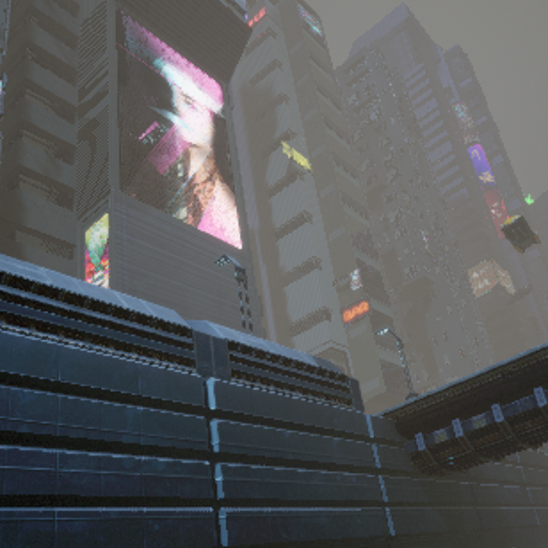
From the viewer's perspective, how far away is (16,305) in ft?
35.9

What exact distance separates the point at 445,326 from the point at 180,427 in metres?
62.0

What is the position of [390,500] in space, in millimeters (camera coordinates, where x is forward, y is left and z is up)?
(15316, -3312, -6456)

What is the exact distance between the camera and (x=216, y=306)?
31573mm

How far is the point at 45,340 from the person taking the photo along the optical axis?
413 inches

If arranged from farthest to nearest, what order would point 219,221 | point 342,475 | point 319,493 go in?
point 219,221
point 342,475
point 319,493

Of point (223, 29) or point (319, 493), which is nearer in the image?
point (319, 493)

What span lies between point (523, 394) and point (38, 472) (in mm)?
12276

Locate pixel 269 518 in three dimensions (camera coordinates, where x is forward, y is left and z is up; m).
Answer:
(11.91, 0.07, -5.24)

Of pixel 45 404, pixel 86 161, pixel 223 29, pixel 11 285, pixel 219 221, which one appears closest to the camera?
pixel 45 404

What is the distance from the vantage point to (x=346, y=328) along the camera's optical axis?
57.5m

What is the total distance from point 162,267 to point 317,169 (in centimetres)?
4142

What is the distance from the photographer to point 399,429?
1721 centimetres

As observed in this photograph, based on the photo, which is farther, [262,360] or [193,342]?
[262,360]

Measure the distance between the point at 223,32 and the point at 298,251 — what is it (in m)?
24.3

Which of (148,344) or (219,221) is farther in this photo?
(219,221)

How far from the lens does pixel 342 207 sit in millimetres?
63475

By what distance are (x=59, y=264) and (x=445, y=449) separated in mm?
20951

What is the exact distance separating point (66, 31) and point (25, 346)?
111 feet

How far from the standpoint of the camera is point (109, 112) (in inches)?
1292

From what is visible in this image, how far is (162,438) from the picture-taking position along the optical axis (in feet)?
36.3

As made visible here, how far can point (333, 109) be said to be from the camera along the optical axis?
249ft

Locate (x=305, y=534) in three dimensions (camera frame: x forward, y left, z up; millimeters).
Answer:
(12395, -717, -5887)
